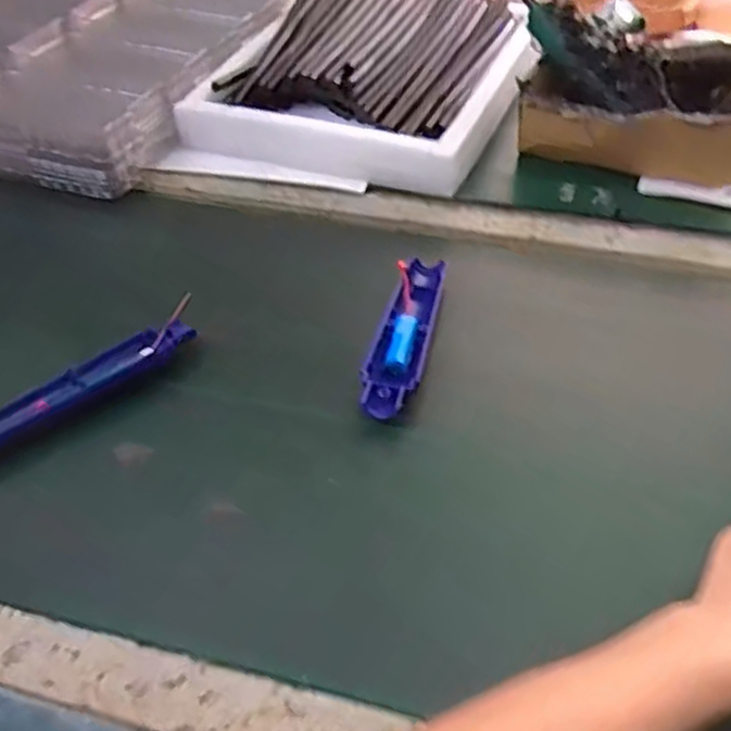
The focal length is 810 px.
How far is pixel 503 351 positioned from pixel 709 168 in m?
0.271

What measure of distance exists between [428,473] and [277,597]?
133 mm

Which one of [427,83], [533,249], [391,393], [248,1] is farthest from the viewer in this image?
[248,1]

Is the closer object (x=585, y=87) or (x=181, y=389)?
(x=181, y=389)

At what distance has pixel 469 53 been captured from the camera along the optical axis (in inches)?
33.72

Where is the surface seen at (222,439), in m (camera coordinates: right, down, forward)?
(-0.096, 0.050, 0.555)

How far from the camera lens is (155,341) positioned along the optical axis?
22.86 inches

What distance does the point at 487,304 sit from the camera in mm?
614

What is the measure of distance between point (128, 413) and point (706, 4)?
1961mm

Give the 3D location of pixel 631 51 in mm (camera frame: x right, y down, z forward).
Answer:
(246, -290, 728)

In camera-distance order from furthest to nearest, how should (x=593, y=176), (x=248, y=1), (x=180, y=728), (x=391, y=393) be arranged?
(x=248, y=1), (x=593, y=176), (x=391, y=393), (x=180, y=728)

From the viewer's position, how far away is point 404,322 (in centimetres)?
59.7

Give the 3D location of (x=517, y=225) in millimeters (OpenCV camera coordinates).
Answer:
(131, -120, 687)

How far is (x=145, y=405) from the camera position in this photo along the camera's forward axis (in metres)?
0.575

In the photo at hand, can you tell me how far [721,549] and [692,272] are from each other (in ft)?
1.006

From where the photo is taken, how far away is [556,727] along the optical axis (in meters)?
0.295

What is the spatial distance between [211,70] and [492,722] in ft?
2.409

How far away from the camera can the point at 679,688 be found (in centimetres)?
31.8

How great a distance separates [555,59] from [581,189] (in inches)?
5.28

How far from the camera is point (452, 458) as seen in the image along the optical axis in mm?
582

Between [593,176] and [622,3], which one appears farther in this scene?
[622,3]

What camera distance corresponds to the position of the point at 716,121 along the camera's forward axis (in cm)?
66.0
